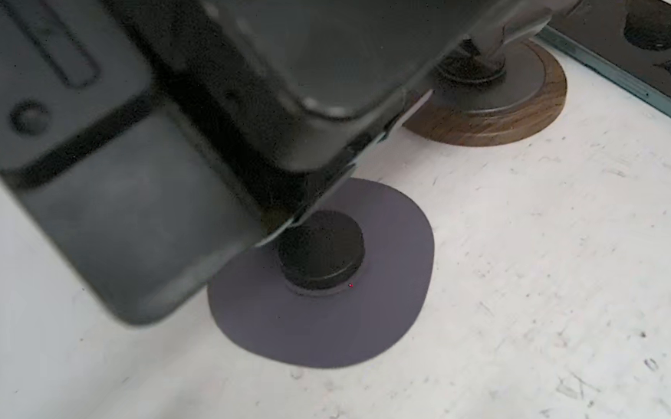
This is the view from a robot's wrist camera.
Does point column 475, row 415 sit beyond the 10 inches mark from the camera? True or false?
false

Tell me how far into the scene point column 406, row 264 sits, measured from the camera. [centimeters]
I'd estimate 19.4 centimeters.

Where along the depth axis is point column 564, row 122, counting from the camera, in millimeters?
Approximately 237 millimeters.

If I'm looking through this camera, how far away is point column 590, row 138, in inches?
That's 9.0 inches.

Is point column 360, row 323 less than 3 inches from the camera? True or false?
false

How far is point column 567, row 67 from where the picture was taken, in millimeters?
It's roughly 267 millimeters from the lens.

